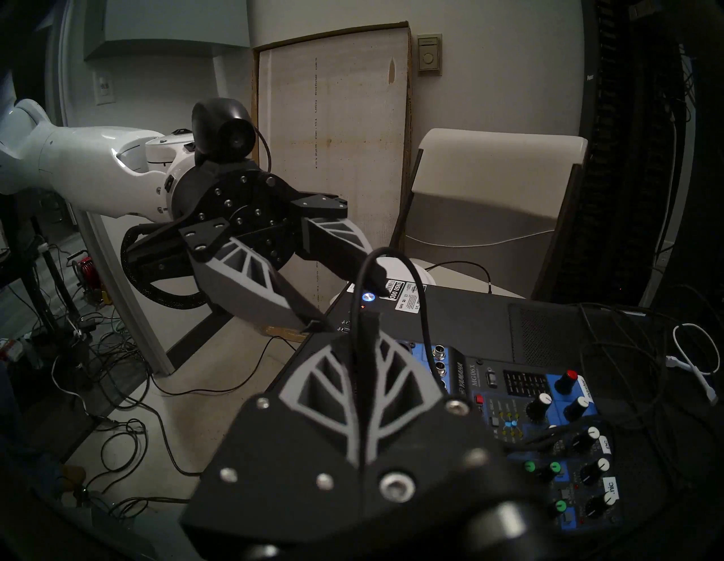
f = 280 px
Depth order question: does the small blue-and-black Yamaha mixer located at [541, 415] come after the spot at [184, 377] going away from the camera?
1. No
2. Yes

1

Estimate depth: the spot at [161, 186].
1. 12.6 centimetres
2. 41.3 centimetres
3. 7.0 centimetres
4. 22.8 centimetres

4

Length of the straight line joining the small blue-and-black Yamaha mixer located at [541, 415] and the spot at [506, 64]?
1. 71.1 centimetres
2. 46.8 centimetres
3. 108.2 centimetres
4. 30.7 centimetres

3

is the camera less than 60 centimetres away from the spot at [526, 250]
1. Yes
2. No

2

